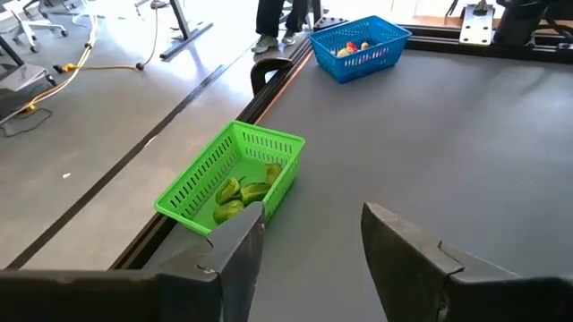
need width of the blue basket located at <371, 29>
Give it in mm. Roughly 167 mm
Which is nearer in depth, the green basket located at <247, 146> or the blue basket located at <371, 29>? The green basket
